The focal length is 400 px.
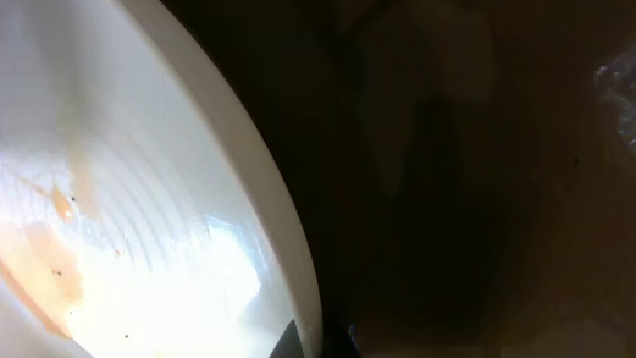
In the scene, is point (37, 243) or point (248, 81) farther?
point (37, 243)

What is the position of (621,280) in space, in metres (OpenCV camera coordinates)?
(0.052, 0.017, 0.067)

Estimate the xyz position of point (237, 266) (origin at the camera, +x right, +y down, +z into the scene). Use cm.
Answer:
(-2.2, 2.4, 10.7)

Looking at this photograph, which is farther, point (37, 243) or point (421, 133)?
point (37, 243)

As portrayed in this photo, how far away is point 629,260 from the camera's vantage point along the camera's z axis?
0.066 metres

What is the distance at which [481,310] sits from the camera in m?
0.082

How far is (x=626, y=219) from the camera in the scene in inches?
2.50

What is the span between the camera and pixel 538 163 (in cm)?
6.6

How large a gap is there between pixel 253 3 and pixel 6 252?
0.149 m

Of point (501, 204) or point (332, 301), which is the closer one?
point (501, 204)

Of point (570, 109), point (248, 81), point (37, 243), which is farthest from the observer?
point (37, 243)

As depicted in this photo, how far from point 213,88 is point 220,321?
72mm

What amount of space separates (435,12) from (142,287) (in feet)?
0.402

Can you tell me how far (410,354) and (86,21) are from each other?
113mm

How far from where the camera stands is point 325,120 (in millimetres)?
81

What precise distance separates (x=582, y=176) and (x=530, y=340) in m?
0.037

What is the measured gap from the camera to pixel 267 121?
0.287ft

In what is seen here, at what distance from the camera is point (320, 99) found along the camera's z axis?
0.080 m

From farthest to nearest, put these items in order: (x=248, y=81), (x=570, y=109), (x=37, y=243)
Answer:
(x=37, y=243) > (x=248, y=81) > (x=570, y=109)

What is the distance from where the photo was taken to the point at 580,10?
56 mm

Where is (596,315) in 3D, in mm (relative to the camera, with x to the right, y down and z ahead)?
(51, 25, 72)

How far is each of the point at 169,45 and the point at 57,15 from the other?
0.039 m

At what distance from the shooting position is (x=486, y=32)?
0.205ft
